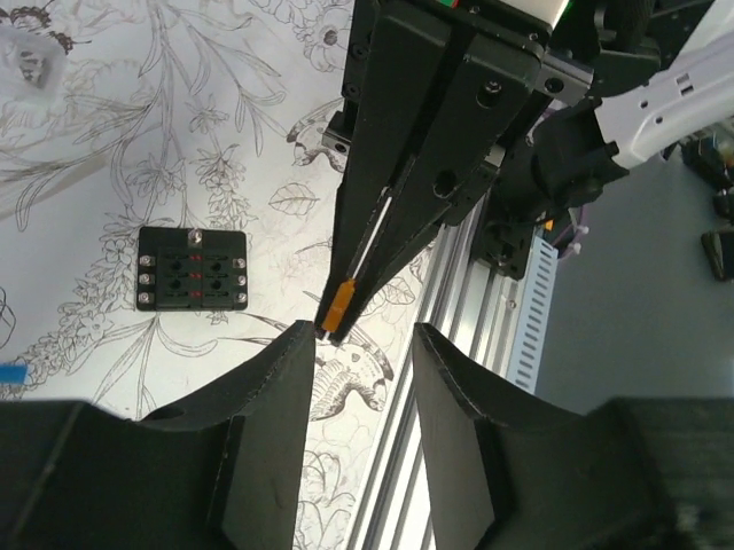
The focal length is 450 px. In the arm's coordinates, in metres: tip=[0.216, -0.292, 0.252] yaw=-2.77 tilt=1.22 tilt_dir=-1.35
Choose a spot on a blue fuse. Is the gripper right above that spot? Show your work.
Blue fuse: pixel (12, 372)
Where the gripper would land: (243, 384)
Error right in the image ≈ -0.158 m
Error up in the image ≈ 0.002 m
Image right, in the arm's axes = (cos(yaw), sin(yaw)) = (cos(-2.77), sin(-2.77)) = (-0.932, -0.363)
Image up, in the arm's axes = (-sin(yaw), cos(yaw)) = (0.363, -0.932)
Move = error right × image right + error up × image up = -0.158 × (-0.932, -0.363) + 0.002 × (0.363, -0.932) = (0.148, 0.055) m
Goal = tip + move = (0.216, -0.292) + (0.148, 0.055) = (0.364, -0.237) m
Distance to move = √(0.148² + 0.055²) = 0.158 m
Lined up (within 0.02 m)? 0.158 ≥ 0.02, so no
